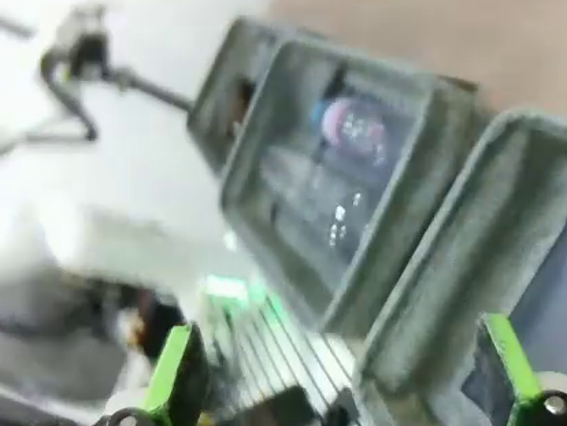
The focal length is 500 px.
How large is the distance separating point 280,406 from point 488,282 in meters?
0.397

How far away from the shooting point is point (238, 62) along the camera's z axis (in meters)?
0.869

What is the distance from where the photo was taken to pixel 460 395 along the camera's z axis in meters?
0.332

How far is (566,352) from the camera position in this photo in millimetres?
276

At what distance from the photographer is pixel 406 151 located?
0.337m

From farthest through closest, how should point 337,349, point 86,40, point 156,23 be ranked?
point 156,23
point 86,40
point 337,349

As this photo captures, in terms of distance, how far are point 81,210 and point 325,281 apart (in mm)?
510

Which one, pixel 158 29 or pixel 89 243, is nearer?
pixel 89 243

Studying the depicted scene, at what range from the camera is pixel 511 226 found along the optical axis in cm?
31.7

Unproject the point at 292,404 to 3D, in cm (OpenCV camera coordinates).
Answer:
(0.9, 25.3, 63.0)

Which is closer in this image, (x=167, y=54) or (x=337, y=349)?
(x=337, y=349)

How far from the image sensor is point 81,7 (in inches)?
31.36

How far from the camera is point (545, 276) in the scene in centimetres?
30.6

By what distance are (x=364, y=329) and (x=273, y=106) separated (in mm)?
309

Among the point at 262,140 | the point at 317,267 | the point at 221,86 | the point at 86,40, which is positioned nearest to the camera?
the point at 317,267

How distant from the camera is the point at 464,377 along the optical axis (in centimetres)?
33.4

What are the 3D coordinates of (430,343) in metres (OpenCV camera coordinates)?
(0.101, 0.091, 0.330)

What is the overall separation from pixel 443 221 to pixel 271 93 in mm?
338

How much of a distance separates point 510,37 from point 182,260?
2.325 feet

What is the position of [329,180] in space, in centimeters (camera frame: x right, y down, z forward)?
(4.7, -3.4, 51.7)

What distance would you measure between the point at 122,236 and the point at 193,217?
0.781m

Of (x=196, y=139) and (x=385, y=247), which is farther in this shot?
(x=196, y=139)

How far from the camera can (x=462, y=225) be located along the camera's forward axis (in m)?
0.303
